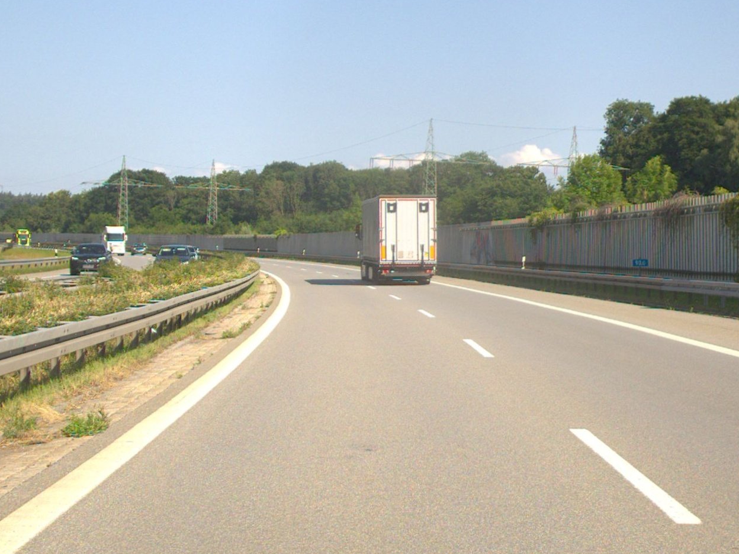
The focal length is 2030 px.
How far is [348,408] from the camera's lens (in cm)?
1925

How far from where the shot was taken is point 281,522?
1138cm

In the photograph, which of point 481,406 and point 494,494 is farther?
point 481,406

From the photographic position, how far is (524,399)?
20435mm

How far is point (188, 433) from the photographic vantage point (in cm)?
1685

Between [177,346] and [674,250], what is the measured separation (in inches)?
1545

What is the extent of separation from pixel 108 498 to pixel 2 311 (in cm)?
1028

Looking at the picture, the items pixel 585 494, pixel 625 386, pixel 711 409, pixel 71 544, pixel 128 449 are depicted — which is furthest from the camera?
pixel 625 386

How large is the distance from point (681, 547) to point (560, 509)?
1.56 m

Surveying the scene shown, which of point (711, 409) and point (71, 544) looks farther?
point (711, 409)

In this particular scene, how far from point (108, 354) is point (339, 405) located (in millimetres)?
5411

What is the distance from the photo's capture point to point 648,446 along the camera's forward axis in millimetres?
15528

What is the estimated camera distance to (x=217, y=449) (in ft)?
50.9

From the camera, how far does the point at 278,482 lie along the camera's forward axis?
43.7 ft

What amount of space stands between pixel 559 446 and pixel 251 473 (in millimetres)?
2813

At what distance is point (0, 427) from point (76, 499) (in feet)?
13.8

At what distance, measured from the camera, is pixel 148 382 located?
23.5 m

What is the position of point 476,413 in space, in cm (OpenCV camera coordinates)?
(99, 126, 1879)

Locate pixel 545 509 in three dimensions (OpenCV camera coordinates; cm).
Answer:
(103, 135, 1185)

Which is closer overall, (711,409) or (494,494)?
(494,494)

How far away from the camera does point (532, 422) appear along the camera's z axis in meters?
17.8

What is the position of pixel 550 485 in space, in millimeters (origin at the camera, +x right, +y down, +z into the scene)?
(1169, 1340, 13116)

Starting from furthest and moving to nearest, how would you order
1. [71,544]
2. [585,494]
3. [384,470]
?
[384,470] → [585,494] → [71,544]
